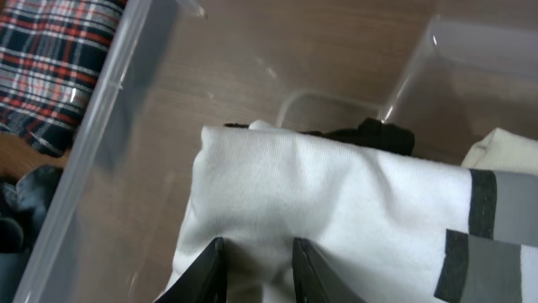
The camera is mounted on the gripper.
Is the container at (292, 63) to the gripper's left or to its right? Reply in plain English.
The lateral correction needed for the container at (292, 63) is to the right.
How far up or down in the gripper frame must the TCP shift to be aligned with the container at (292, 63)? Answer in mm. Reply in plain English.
In the gripper's own frame, the vertical correction needed to align with the container at (292, 63) is 44 mm up.
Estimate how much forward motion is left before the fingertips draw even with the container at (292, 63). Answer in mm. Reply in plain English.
The fingertips would draw level with the container at (292, 63) after a forward move of 154 mm.
